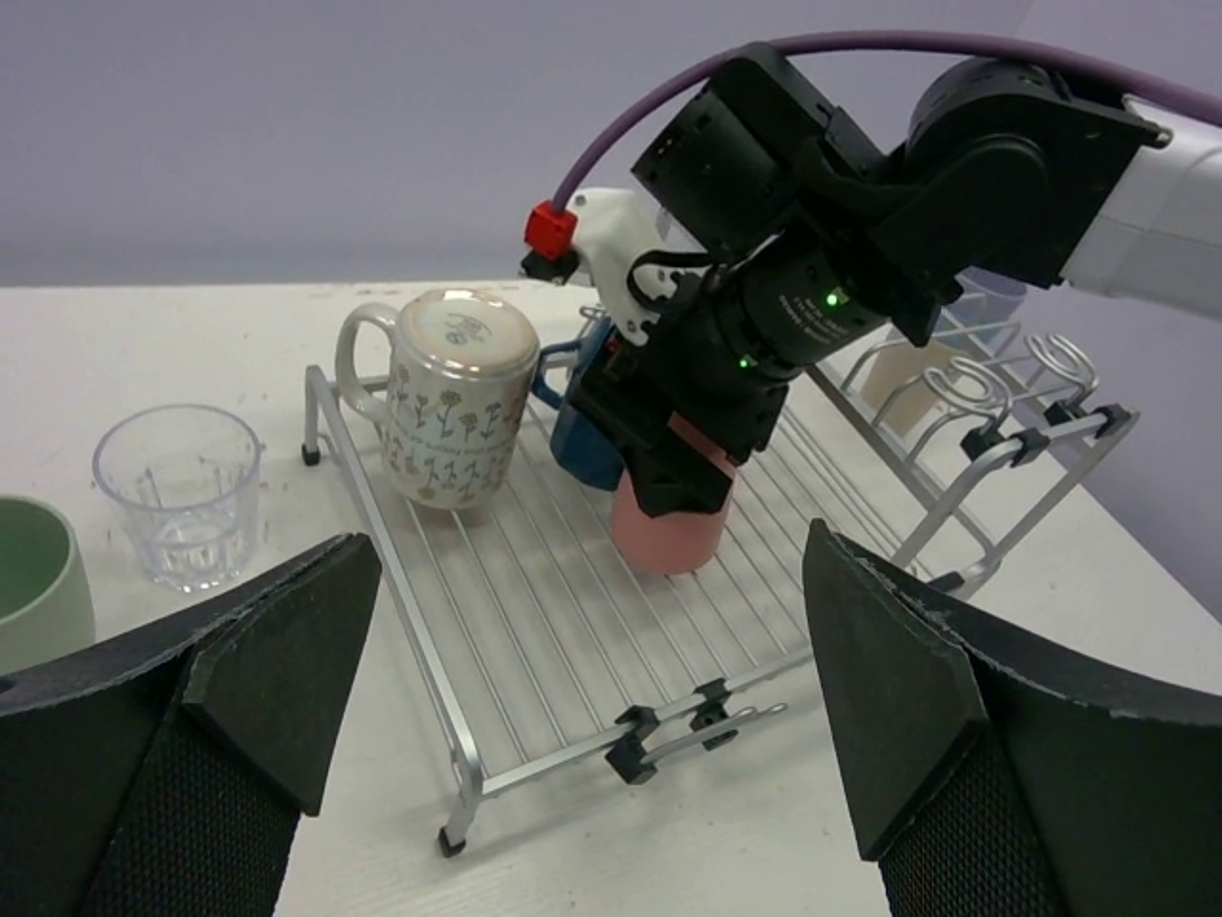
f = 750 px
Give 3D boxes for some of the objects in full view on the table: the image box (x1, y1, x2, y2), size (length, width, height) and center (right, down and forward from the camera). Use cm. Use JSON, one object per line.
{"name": "clear plastic cup", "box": [94, 405, 262, 592], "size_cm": [8.0, 7.8, 8.5], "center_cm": [-25.6, 2.8, 45.1]}

